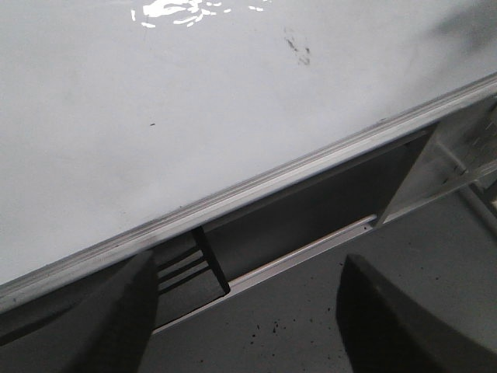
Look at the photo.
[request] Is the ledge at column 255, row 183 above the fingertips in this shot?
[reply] yes
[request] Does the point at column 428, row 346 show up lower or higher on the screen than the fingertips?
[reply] lower
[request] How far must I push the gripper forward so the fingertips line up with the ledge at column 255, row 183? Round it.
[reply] 7 in
